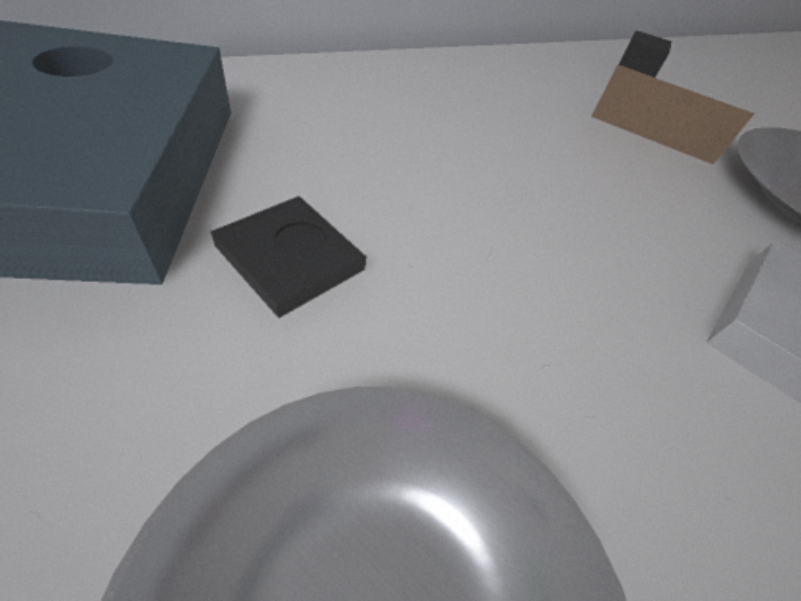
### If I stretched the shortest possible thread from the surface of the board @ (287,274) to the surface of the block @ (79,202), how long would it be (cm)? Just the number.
2

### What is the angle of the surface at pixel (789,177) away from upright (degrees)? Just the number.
89

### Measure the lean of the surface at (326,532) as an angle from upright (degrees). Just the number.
89

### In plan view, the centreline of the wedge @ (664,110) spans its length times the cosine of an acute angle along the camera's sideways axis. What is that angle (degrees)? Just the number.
31

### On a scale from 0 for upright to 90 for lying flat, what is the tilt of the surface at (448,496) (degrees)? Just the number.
55

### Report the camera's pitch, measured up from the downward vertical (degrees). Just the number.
40

